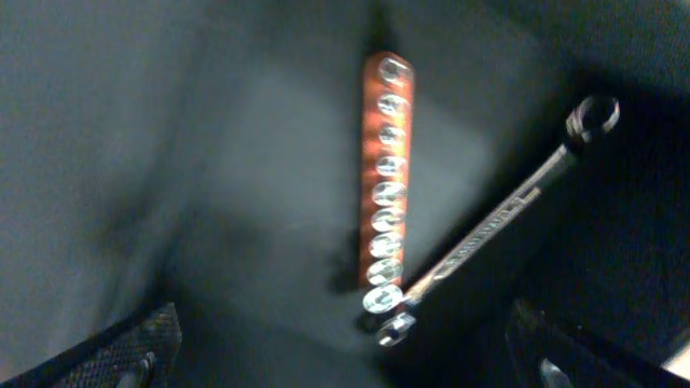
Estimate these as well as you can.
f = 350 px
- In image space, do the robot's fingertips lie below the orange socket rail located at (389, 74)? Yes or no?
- Yes.
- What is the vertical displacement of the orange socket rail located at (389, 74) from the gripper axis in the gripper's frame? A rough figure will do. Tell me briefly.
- Target offset 2 inches up.
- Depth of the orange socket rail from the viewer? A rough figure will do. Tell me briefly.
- 6 inches.
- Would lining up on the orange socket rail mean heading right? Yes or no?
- Yes
